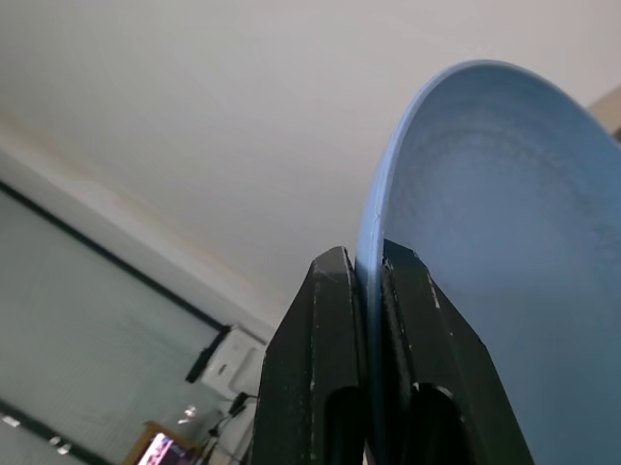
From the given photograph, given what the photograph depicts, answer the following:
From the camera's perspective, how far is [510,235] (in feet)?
0.509

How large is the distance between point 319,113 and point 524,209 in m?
0.729

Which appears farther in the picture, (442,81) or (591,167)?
(591,167)

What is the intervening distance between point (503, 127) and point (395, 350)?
127mm

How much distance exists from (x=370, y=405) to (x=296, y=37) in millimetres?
806

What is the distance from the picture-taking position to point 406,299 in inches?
2.79

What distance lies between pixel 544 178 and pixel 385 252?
12.9 centimetres

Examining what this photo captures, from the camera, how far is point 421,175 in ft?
0.434

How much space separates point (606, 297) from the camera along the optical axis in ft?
0.582

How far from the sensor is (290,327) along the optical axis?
68 mm

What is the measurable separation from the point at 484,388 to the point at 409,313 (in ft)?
0.051

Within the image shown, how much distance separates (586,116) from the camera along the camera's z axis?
0.581 ft

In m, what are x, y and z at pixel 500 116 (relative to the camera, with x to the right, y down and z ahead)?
(0.072, -0.044, 0.158)

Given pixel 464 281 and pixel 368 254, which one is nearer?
pixel 368 254

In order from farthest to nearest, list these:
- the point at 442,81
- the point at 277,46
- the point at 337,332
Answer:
the point at 277,46 > the point at 442,81 > the point at 337,332

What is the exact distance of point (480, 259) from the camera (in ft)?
0.477

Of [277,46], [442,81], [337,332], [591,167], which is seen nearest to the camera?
[337,332]

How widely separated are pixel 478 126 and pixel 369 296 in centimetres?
10.5

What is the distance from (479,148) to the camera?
153mm

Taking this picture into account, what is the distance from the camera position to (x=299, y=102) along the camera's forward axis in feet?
2.800

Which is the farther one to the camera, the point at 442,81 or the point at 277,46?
the point at 277,46

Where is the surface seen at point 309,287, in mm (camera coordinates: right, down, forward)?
(0, 10, 74)

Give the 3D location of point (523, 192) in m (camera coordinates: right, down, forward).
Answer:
(0.085, -0.016, 0.165)
